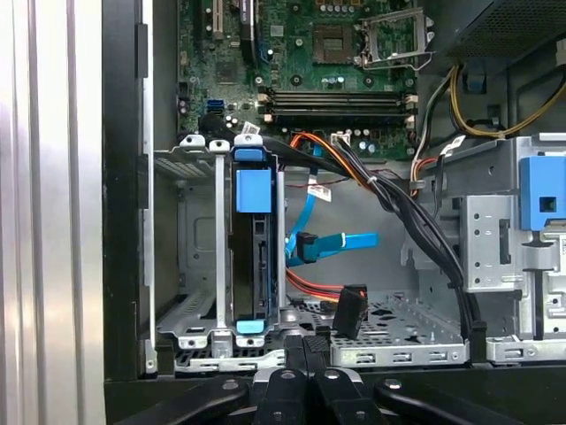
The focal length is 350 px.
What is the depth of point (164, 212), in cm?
31.3
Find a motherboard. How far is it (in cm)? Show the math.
Pixel: (278, 66)
Edge pixels: (180, 77), (416, 80)
Size in pixels = sqrt((416 - 180)^2 + (80 - 77)^2) = 236 px
Actual size: about 24.3 cm
Distance = focal length * actual size / size in pixels = 350 * 24.3 / 236 = 36.0 cm
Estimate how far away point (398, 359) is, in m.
0.208
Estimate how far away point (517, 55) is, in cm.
33.5
